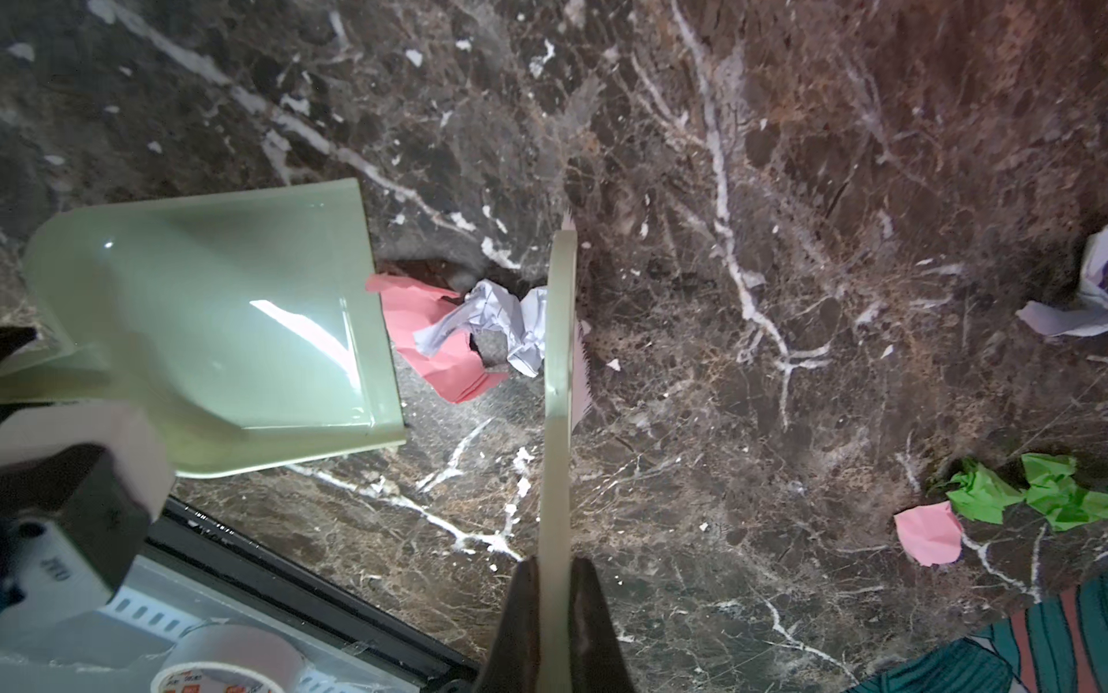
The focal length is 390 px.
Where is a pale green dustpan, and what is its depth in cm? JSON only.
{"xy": [213, 316], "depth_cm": 19.3}
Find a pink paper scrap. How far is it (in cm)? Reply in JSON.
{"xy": [929, 528], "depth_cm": 28.5}
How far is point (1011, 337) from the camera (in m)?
0.23
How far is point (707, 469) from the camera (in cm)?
26.2
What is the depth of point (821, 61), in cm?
16.5
